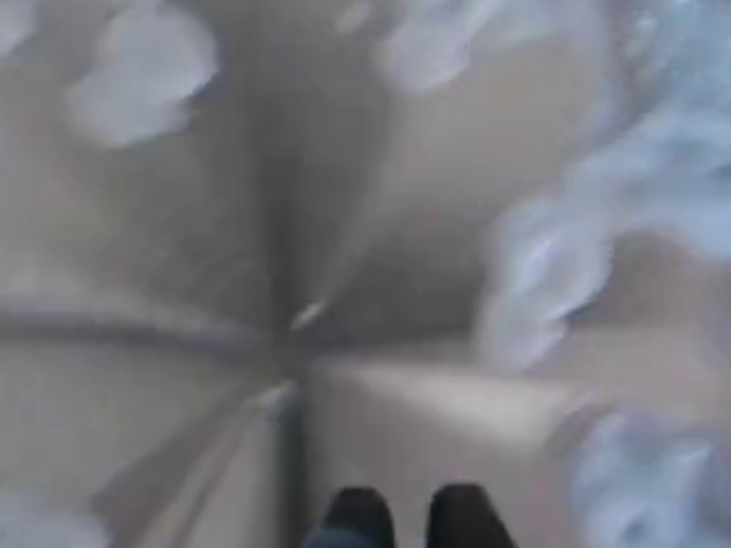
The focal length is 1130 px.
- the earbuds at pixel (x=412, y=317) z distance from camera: Earbuds not visible
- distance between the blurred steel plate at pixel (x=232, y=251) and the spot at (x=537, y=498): 2.4 inches
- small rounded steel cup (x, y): Not in the image
